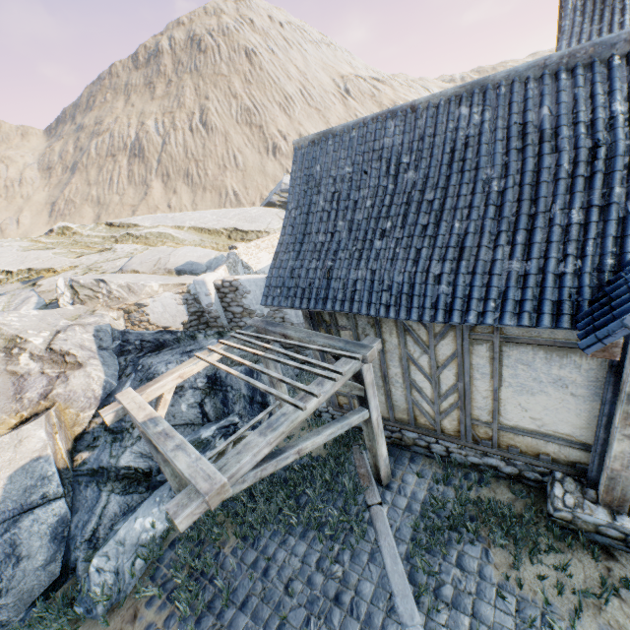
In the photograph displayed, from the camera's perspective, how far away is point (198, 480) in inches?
130

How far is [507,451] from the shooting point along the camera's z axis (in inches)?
221

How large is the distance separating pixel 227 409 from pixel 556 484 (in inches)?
279

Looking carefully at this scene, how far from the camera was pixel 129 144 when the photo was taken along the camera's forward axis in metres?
60.3

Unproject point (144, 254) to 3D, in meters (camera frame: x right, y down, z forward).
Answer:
(-8.16, -2.89, 15.05)

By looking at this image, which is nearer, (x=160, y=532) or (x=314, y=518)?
(x=314, y=518)

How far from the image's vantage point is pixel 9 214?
57531 millimetres

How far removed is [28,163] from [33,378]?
89.7 metres

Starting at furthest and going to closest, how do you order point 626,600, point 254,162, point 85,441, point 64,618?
point 254,162 > point 85,441 > point 64,618 > point 626,600

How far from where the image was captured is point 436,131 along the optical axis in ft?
17.7

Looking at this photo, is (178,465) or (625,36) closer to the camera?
(178,465)

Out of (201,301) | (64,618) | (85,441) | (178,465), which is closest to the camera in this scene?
(178,465)

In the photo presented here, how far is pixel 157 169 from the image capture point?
5584cm

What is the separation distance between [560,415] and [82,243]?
22699 mm

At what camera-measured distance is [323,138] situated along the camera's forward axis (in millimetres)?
6855

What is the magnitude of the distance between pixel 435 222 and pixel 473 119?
5.66 ft

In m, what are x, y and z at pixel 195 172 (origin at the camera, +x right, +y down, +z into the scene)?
(-20.65, -24.55, 54.38)

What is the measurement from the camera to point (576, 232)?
4059mm

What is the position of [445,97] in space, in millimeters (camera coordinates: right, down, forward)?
(2242, -3731, 5414)

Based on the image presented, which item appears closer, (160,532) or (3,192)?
(160,532)

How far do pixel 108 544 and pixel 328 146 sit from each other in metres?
8.86

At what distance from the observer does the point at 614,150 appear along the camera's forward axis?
3.98m

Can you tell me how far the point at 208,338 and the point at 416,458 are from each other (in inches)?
275
